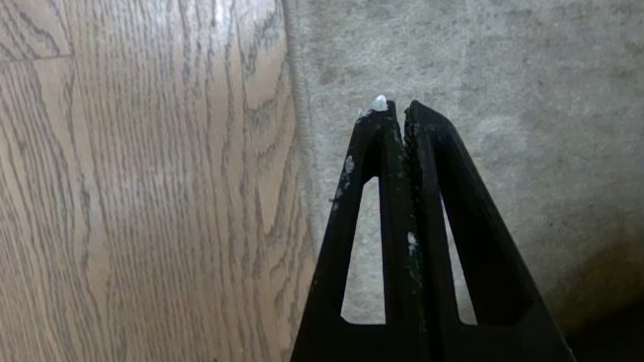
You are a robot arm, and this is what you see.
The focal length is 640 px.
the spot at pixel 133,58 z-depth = 48.3 centimetres.
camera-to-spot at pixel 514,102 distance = 47.2 centimetres.
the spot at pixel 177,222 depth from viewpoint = 51.5 centimetres.
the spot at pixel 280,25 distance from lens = 47.2 centimetres.
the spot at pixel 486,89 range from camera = 47.1 centimetres.
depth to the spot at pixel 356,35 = 46.6 centimetres.
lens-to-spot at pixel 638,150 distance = 47.6 centimetres.
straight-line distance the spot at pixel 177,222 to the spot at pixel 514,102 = 27.3 centimetres.
